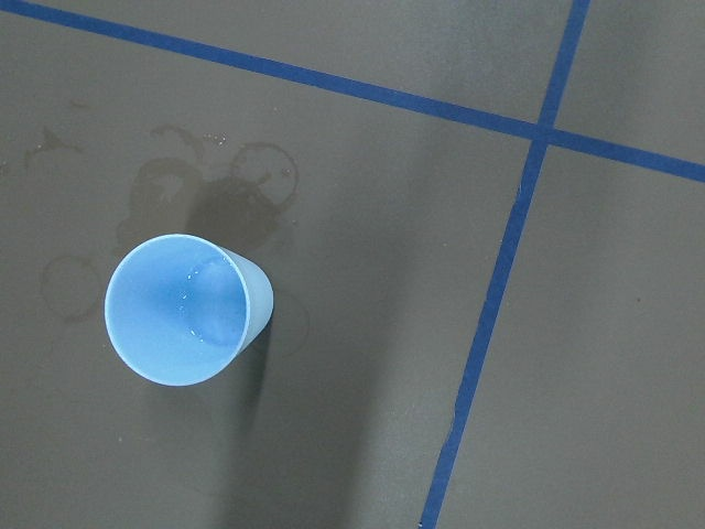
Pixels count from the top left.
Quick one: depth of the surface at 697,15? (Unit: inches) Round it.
12 inches
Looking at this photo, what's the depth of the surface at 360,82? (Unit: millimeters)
327 millimeters
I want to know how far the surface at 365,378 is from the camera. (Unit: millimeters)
327 millimeters
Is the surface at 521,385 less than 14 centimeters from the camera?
no
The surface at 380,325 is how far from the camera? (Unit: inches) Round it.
13 inches
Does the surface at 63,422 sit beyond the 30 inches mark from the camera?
no
